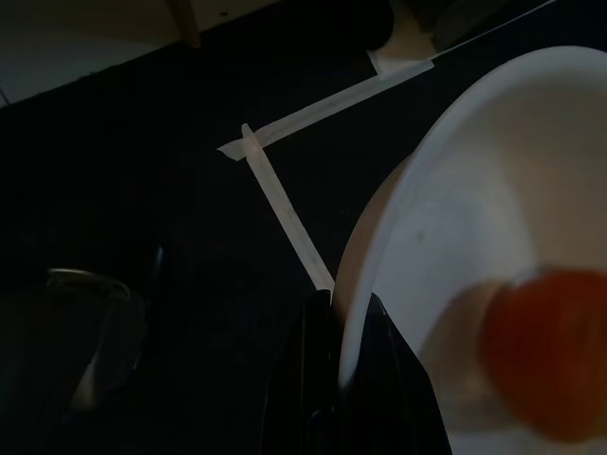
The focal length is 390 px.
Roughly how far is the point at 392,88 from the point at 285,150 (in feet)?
0.813

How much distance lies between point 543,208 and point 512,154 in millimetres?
31

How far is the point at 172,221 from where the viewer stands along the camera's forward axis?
2.056 feet

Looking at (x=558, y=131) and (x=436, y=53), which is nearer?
(x=558, y=131)

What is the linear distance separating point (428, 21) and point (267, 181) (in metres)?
0.428

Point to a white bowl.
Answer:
(474, 190)

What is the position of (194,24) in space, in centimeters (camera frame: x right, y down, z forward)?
(-16.7, -30.7, 58.0)

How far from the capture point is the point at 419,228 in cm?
12.1

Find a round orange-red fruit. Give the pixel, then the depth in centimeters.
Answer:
(545, 352), 11.9 centimeters

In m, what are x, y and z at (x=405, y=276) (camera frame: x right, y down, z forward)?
(0.032, 0.017, 0.121)

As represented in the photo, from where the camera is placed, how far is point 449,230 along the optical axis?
12.8cm

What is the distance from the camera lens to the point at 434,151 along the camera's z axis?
0.234 ft

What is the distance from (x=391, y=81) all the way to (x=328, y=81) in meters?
0.128

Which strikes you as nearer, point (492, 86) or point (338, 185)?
point (492, 86)

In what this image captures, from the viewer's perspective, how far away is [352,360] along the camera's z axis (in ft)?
0.234

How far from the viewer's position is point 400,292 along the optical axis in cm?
12.1

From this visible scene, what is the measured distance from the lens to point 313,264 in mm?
677

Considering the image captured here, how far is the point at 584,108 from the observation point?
103mm

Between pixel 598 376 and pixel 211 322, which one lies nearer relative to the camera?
pixel 598 376
